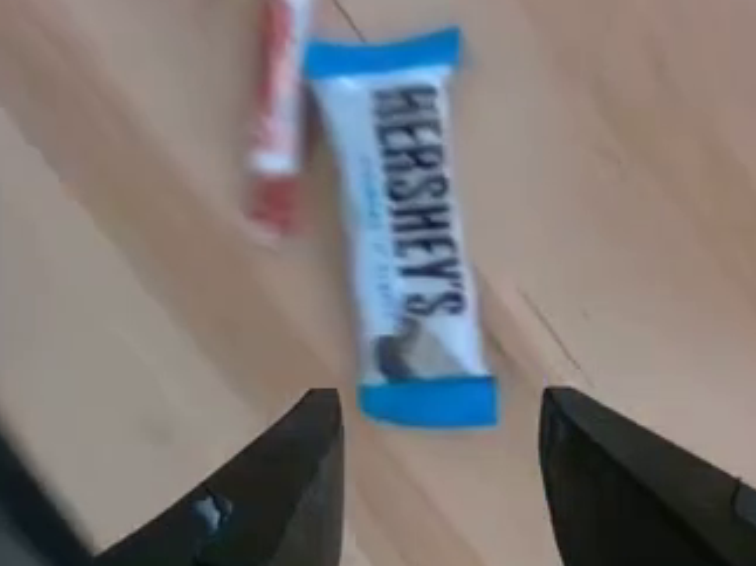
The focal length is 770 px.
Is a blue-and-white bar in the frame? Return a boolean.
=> true
